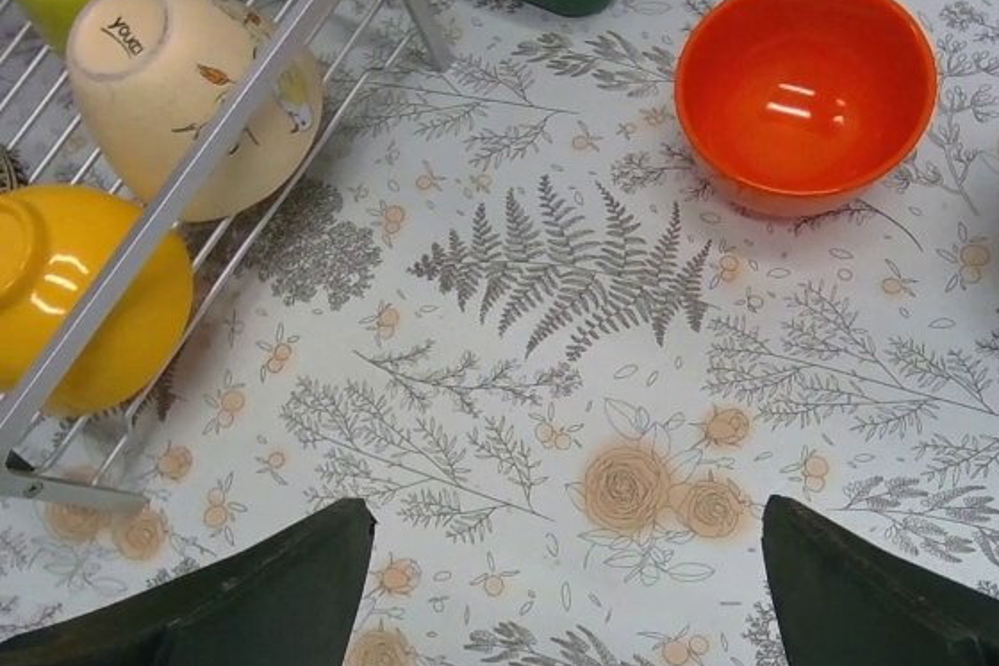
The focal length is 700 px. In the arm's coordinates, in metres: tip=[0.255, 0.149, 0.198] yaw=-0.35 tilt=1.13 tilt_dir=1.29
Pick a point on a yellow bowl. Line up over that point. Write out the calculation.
Yellow bowl: pixel (61, 233)
Where the gripper would land: (625, 564)
Error right in the picture ≈ -0.229 m
Error up in the picture ≈ 0.131 m
Picture right, in the arm's axes = (cos(yaw), sin(yaw)) = (cos(-0.35), sin(-0.35)) = (0.939, -0.343)
Picture up, in the arm's axes = (-sin(yaw), cos(yaw)) = (0.343, 0.939)
Move = error right × picture right + error up × picture up = -0.229 × (0.939, -0.343) + 0.131 × (0.343, 0.939) = (-0.170, 0.202) m
New position = tip + move = (0.255, 0.149) + (-0.170, 0.202) = (0.085, 0.351) m
Distance to move = √((-0.170)² + 0.202²) = 0.264 m
Already lined up (within 0.02 m)? 0.264 ≥ 0.02, so no
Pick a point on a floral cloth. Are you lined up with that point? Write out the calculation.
Floral cloth: pixel (502, 327)
Where the gripper would land: (625, 564)
Error right in the picture ≈ -0.061 m
Error up in the picture ≈ 0.118 m
Picture right, in the arm's axes = (cos(yaw), sin(yaw)) = (cos(-0.35), sin(-0.35)) = (0.939, -0.343)
Picture up, in the arm's axes = (-sin(yaw), cos(yaw)) = (0.343, 0.939)
Move = error right × picture right + error up × picture up = -0.061 × (0.939, -0.343) + 0.118 × (0.343, 0.939) = (-0.017, 0.132) m
New position = tip + move = (0.255, 0.149) + (-0.017, 0.132) = (0.238, 0.281) m
Distance to move = √((-0.017)² + 0.132²) = 0.133 m
Lined up (within 0.02 m)? 0.133 ≥ 0.02, so no
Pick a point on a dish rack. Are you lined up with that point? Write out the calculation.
Dish rack: pixel (45, 488)
Where the gripper would land: (625, 564)
Error right in the picture ≈ -0.250 m
Error up in the picture ≈ 0.029 m
Picture right, in the arm's axes = (cos(yaw), sin(yaw)) = (cos(-0.35), sin(-0.35)) = (0.939, -0.343)
Picture up, in the arm's axes = (-sin(yaw), cos(yaw)) = (0.343, 0.939)
Move = error right × picture right + error up × picture up = -0.250 × (0.939, -0.343) + 0.029 × (0.343, 0.939) = (-0.225, 0.113) m
New position = tip + move = (0.255, 0.149) + (-0.225, 0.113) = (0.030, 0.262) m
Distance to move = √((-0.225)² + 0.113²) = 0.252 m
Lined up (within 0.02 m)? 0.252 ≥ 0.02, so no
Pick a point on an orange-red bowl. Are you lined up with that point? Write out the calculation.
Orange-red bowl: pixel (807, 84)
Where the gripper would land: (625, 564)
Error right in the picture ≈ 0.095 m
Error up in the picture ≈ 0.230 m
Picture right, in the arm's axes = (cos(yaw), sin(yaw)) = (cos(-0.35), sin(-0.35)) = (0.939, -0.343)
Picture up, in the arm's axes = (-sin(yaw), cos(yaw)) = (0.343, 0.939)
Move = error right × picture right + error up × picture up = 0.095 × (0.939, -0.343) + 0.230 × (0.343, 0.939) = (0.168, 0.183) m
New position = tip + move = (0.255, 0.149) + (0.168, 0.183) = (0.423, 0.332) m
Distance to move = √(0.168² + 0.183²) = 0.248 m
Lined up (within 0.02 m)? 0.248 ≥ 0.02, so no
